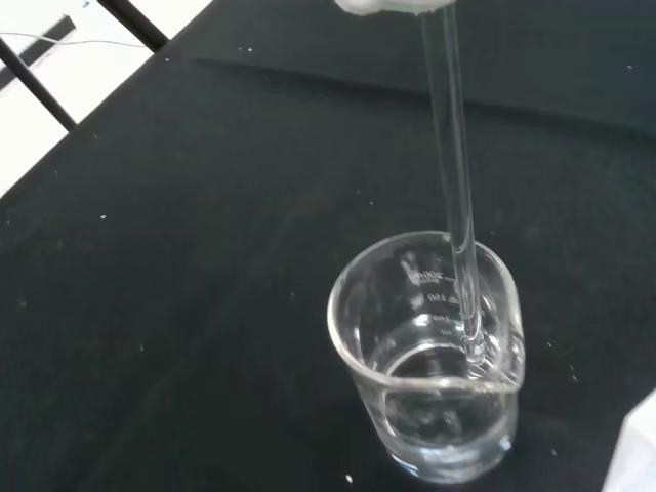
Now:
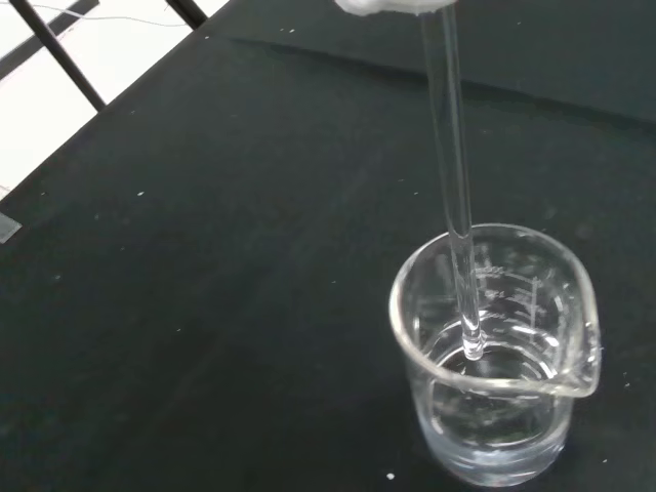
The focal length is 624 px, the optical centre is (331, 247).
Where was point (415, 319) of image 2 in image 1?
[355, 330]
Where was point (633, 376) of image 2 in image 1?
[578, 369]
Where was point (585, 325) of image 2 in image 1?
[510, 324]
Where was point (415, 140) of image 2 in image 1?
[369, 152]
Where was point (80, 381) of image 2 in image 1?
[47, 406]
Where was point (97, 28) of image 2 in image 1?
[73, 52]
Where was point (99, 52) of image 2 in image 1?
[74, 77]
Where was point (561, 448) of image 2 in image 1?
[508, 441]
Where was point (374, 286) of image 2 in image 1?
hidden
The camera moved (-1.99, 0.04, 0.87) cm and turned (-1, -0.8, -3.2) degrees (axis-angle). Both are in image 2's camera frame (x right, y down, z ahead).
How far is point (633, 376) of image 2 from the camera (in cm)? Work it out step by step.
In image 1: (578, 369)
Lens distortion: small
With the camera's turn undone = (578, 369) rotated by (1, 0.8, 3.2) degrees = (580, 372)
Disparity in x = 580 - 633 = -53 px
Pixels from centre = 580 - 331 = 249 px
Depth = (focal length · move right - pixels from centre · move ahead) / disparity = (624 · (-1.99) - 249 · 0.87) / (-53) = (-1241.76 - 216.63) / (-53) = -1458.39 / (-53) = 27.5 cm
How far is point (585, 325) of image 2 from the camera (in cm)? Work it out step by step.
In image 1: (510, 324)
Lens distortion: small
With the camera's turn undone = (510, 324) rotated by (1, 0.8, 3.2) degrees = (515, 323)
Disparity in x = 515 - 585 = -70 px
Pixels from centre = 515 - 331 = 184 px
Depth = (focal length · move right - pixels from centre · move ahead) / disparity = (624 · (-1.99) - 184 · 0.87) / (-70) = (-1241.76 - 160.08) / (-70) = -1401.84 / (-70) = 20.0 cm
